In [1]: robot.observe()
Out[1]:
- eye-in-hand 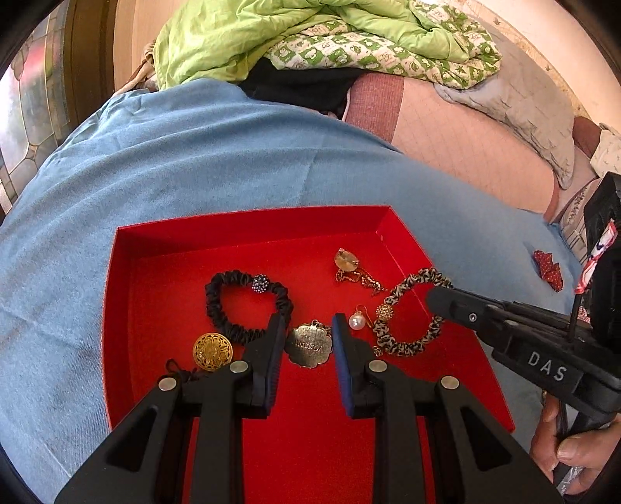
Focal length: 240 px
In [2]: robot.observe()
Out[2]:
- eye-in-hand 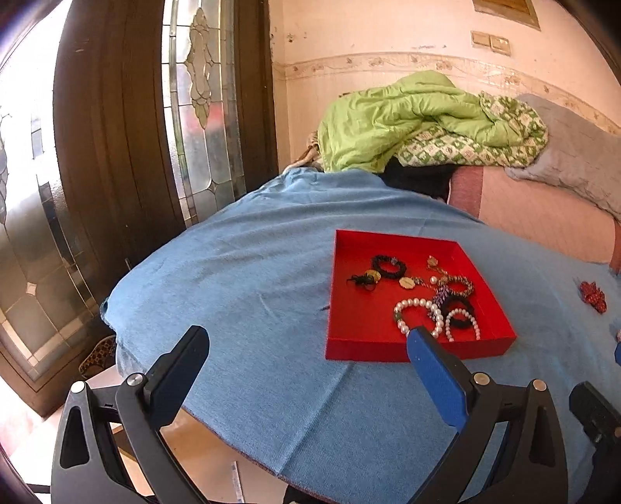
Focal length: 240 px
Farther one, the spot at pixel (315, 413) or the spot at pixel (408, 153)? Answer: The spot at pixel (408, 153).
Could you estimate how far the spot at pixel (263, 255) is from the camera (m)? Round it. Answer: 0.40 meters.
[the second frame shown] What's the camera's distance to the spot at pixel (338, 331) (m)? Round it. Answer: 0.27 meters.
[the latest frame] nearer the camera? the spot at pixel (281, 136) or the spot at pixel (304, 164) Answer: The spot at pixel (304, 164).
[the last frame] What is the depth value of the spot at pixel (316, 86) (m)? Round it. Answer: 0.95 meters.
